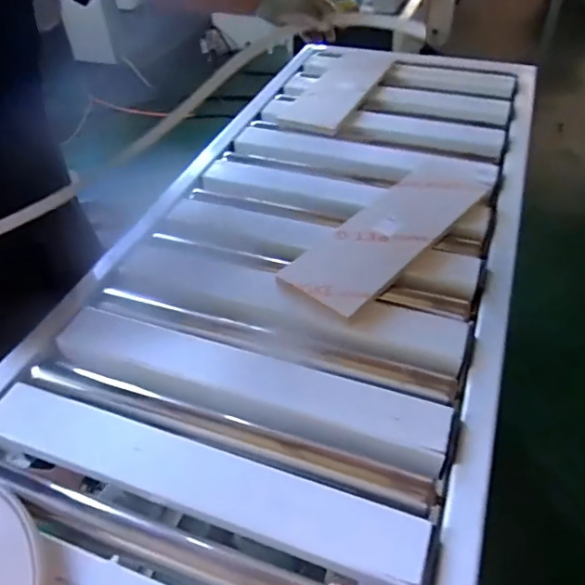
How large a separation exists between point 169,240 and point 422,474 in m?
0.61

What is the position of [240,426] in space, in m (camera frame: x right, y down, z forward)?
(-0.075, 0.191, 0.762)

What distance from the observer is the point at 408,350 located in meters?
0.80

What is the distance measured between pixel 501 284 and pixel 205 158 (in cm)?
74.2

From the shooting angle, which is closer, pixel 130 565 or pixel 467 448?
pixel 130 565

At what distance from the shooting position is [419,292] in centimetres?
91.5

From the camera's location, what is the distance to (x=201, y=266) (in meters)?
0.96

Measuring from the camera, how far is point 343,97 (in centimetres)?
144.4

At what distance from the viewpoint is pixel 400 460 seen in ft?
2.30

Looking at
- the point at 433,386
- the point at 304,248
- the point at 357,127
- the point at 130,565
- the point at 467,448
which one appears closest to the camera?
the point at 130,565

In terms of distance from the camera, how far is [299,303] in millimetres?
870

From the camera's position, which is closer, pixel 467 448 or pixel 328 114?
pixel 467 448

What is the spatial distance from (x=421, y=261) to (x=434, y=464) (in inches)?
15.27

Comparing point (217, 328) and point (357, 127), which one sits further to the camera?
point (357, 127)

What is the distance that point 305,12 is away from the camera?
3.459 feet

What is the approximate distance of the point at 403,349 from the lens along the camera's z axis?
795mm

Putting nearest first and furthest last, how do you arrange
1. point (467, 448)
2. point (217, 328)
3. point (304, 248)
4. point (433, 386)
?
point (467, 448)
point (433, 386)
point (217, 328)
point (304, 248)

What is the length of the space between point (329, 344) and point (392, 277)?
187mm

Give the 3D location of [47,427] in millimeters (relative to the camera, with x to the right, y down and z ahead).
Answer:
(-327, 181, 715)

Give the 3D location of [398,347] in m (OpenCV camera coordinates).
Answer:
(0.158, 0.082, 0.795)

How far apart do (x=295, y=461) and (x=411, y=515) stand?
165mm

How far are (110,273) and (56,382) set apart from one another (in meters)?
0.23

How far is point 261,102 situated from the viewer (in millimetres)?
1477
